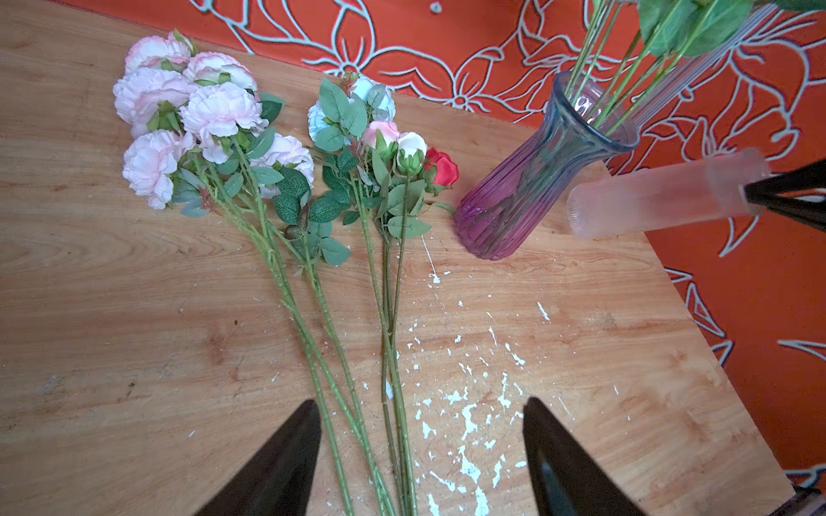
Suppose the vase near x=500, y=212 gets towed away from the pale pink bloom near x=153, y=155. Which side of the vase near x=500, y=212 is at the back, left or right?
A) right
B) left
B

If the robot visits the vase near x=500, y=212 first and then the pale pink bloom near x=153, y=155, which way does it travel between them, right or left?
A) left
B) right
A

